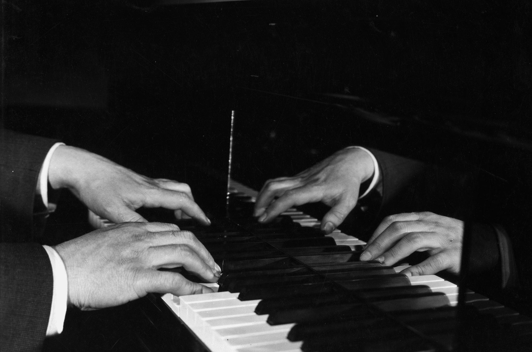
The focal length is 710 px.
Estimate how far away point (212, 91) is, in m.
0.898
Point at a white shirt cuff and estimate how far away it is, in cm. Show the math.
Location: (57, 293)
Edge pixels: (53, 249), (56, 334)
Size in the image = √((56 - 53)² + (334 - 249)²) = 85 px
Actual size ≈ 8.0 cm
Depth = focal length × actual size / size in the image = 710 × 8.0 / 85 = 66.8 cm
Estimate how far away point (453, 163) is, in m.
0.599
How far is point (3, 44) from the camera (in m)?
0.766
